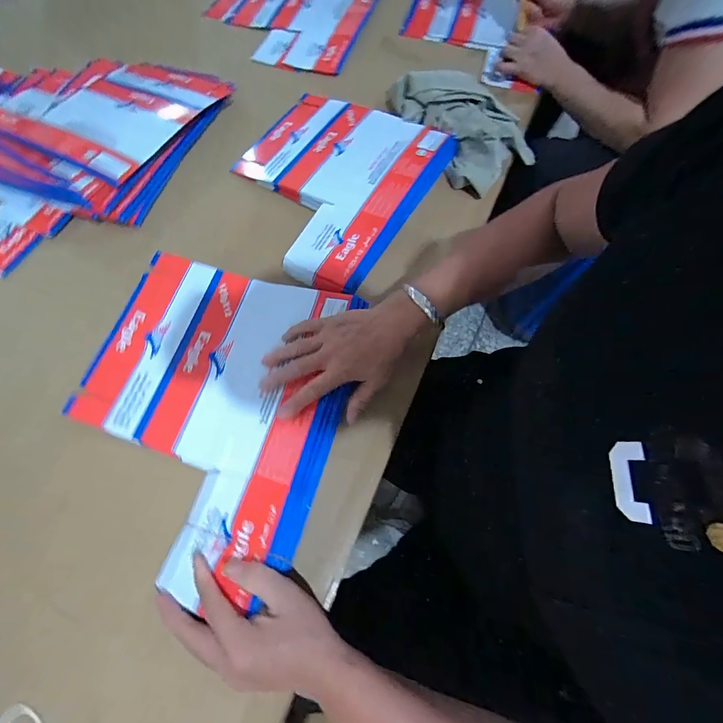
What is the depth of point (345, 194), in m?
0.549
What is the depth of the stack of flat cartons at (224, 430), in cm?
41.3
